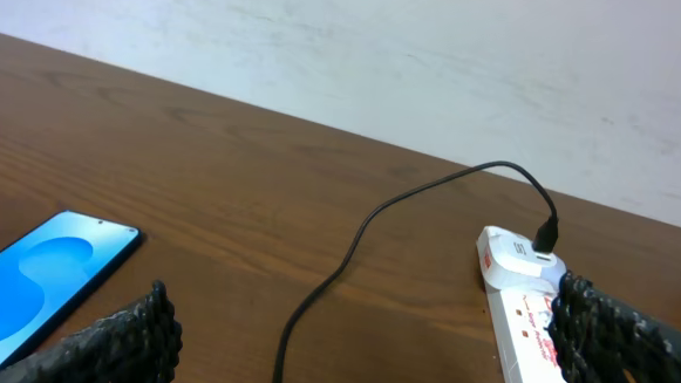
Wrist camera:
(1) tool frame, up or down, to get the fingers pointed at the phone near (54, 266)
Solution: down
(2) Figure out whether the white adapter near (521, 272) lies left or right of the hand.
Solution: right
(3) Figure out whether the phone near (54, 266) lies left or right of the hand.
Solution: left
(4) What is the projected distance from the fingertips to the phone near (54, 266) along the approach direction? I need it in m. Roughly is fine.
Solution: about 0.15 m
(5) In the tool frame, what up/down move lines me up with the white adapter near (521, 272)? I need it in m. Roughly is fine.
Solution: down by 0.13 m
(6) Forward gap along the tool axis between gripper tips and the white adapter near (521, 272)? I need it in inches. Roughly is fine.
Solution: about 8 in
